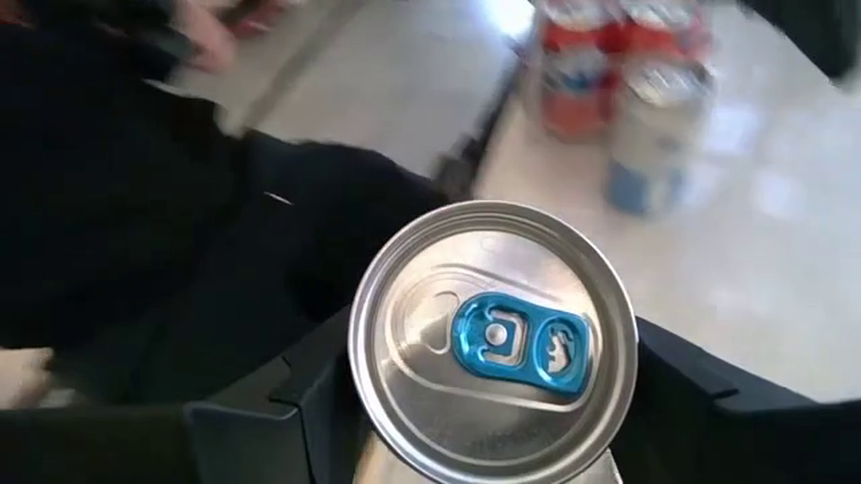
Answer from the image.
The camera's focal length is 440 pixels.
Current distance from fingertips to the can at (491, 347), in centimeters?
3.2 centimeters.
